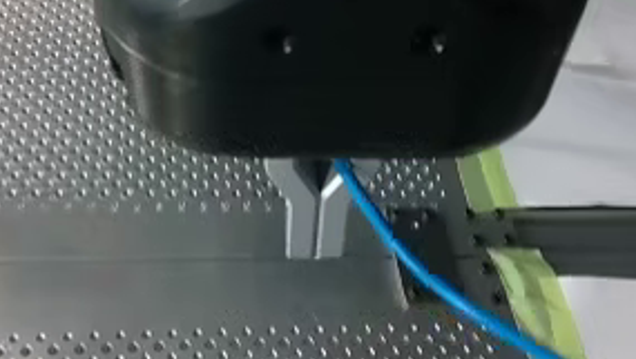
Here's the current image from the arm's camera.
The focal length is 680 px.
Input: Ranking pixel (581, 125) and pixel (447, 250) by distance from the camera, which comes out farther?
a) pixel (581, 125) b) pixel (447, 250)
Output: a) pixel (581, 125)
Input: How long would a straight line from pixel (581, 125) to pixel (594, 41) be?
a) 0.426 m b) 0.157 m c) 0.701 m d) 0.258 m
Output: b) 0.157 m
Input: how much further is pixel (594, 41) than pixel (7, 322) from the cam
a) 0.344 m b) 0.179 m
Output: a) 0.344 m
